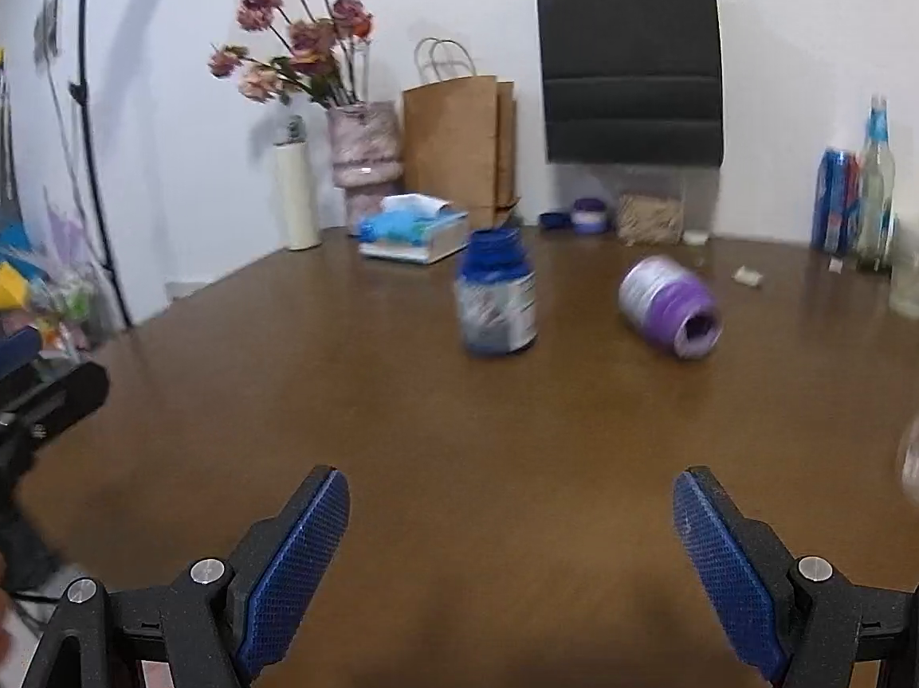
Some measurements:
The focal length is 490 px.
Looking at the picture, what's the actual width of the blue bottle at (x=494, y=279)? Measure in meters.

roughly 0.063 meters

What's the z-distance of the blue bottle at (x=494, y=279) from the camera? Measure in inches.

15.0 inches.

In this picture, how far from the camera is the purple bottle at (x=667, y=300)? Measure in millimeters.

Roughly 377 millimeters.

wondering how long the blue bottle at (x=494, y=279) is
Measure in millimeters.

Estimated 102 millimeters.

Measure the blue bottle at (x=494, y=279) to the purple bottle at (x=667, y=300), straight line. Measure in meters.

~0.139 meters

